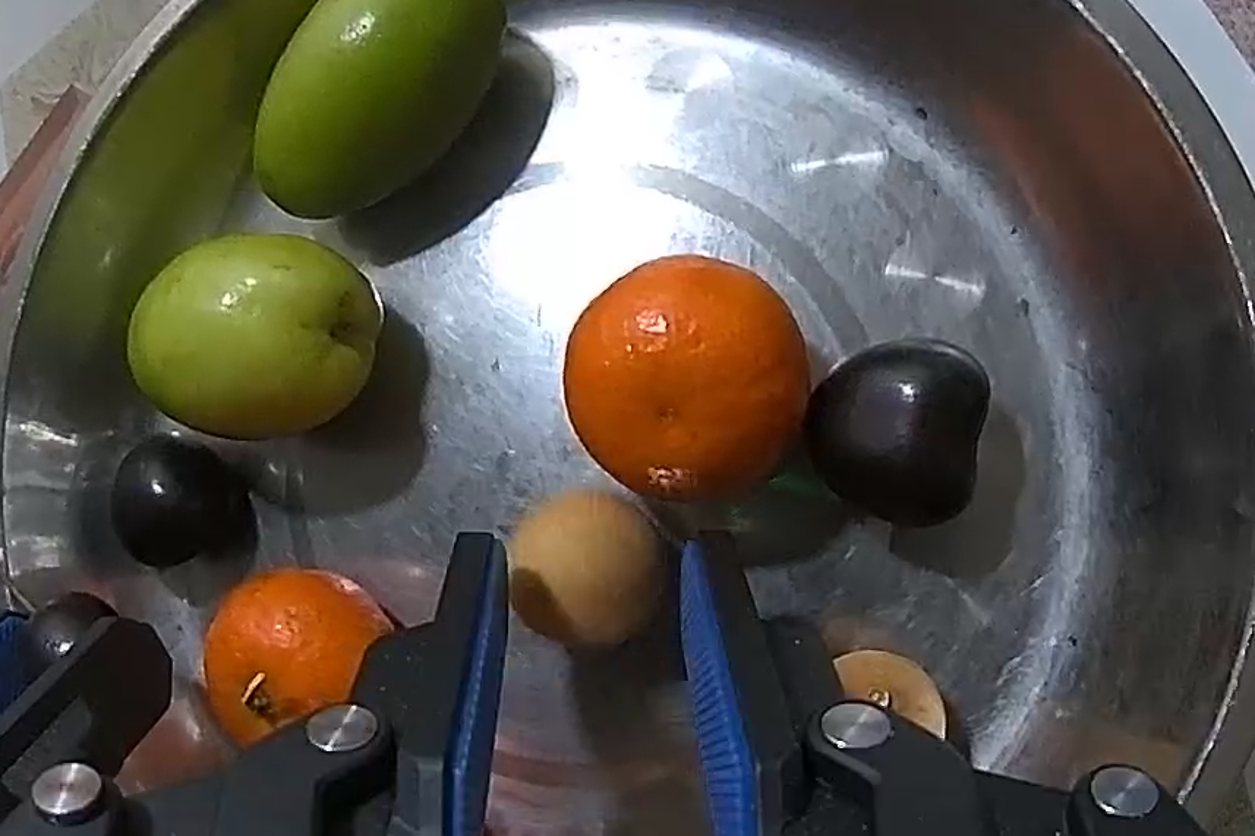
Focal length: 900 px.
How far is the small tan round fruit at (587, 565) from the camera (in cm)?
14.0
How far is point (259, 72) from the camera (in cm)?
17.2
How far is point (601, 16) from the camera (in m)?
0.17
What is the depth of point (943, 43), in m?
0.14
